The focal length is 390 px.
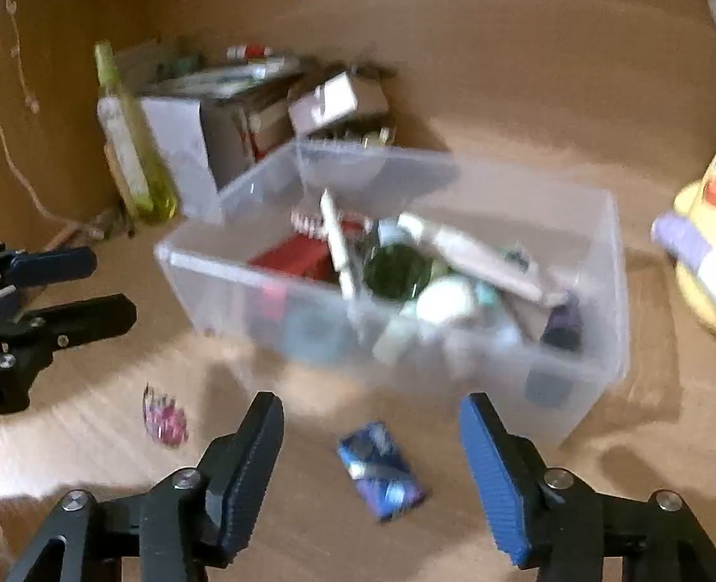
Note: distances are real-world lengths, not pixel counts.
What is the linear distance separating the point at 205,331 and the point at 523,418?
0.218 metres

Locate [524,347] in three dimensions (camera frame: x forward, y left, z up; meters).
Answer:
(0.143, -0.065, -0.022)

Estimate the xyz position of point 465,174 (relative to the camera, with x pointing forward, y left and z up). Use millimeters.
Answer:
(266, -76, 84)

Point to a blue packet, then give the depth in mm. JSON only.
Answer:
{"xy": [380, 478], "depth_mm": 176}

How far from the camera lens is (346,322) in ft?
0.602

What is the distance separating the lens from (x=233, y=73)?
32.2 centimetres

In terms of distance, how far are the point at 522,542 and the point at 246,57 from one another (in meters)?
0.488

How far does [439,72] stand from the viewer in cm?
32.8

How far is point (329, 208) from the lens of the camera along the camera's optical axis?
29.7 centimetres

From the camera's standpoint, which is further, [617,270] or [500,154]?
[500,154]

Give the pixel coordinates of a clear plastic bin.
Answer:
[594,374]

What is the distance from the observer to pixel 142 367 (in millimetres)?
252

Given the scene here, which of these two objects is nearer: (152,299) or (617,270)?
(617,270)

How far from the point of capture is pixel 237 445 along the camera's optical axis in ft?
0.281

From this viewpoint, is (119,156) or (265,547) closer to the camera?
(265,547)

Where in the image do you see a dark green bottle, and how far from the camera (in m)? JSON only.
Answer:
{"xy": [396, 271], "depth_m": 0.234}

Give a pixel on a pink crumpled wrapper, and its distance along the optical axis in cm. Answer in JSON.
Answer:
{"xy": [164, 414], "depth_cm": 21.5}

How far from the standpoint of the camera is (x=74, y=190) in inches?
16.12

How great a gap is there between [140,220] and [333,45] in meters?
0.292

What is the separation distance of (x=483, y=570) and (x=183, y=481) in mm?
144

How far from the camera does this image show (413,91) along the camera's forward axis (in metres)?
0.353

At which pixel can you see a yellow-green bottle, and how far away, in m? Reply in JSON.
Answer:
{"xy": [128, 144], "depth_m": 0.338}
